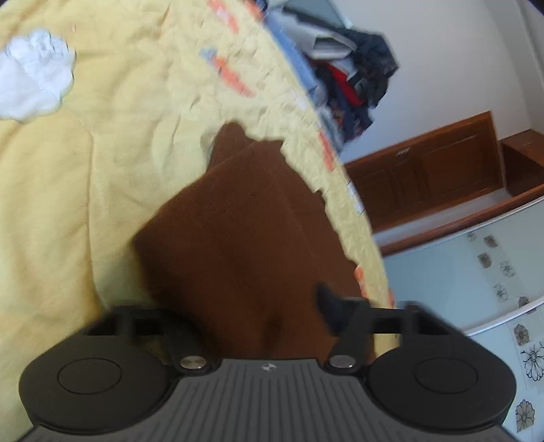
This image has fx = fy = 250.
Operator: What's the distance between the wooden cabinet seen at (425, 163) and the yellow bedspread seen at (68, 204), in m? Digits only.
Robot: 2.74
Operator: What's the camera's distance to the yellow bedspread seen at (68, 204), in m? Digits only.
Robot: 0.09
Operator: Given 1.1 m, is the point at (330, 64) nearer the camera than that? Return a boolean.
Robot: false
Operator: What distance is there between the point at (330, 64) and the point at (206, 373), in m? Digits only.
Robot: 1.98
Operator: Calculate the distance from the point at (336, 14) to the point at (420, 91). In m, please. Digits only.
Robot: 1.06
